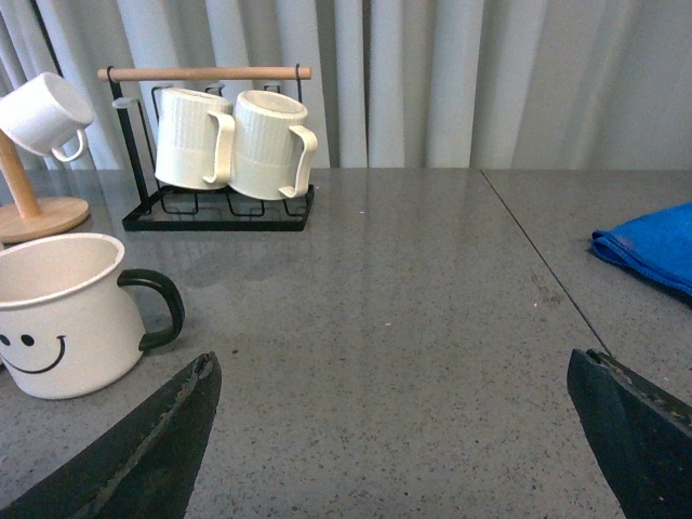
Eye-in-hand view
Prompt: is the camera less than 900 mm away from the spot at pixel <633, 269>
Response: Yes

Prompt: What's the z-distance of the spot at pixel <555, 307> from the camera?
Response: 373 mm

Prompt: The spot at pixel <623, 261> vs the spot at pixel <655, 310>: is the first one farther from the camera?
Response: Yes

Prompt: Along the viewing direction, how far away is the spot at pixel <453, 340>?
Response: 338 mm

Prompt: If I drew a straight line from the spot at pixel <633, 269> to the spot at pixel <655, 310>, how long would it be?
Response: 70 mm

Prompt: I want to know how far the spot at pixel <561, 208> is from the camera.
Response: 560 mm

